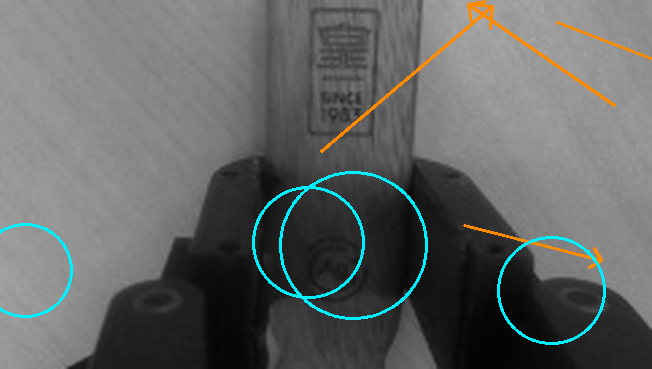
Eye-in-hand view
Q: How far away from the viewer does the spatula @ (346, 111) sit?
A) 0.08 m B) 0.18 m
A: A) 0.08 m
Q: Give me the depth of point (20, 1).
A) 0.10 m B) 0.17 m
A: A) 0.10 m
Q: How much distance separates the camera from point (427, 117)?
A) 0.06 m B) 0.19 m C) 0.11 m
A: C) 0.11 m
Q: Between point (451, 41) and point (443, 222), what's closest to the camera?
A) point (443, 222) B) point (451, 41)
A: A) point (443, 222)
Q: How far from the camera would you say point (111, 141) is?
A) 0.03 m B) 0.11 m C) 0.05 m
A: B) 0.11 m
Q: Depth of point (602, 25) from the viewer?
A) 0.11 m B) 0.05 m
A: A) 0.11 m
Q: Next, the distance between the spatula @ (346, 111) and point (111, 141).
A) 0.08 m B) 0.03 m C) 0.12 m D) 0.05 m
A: D) 0.05 m
